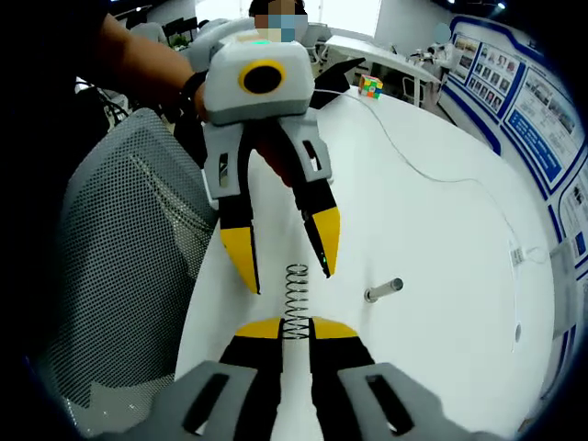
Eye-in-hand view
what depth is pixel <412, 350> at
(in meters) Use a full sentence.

The estimated depth of pixel <412, 350> from the camera is 0.160 meters.

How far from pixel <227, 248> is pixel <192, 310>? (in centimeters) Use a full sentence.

The actual distance between pixel <192, 310> and pixel <227, 248> is close to 11.4 centimeters.

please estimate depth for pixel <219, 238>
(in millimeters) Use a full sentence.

In this image, the depth of pixel <219, 238> is roughly 219 millimeters.

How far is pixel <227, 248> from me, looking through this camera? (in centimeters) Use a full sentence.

Pixel <227, 248> appears at a camera distance of 12.4 centimeters.

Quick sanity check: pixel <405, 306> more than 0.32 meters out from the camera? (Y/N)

N

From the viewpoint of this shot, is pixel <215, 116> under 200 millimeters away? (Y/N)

Y

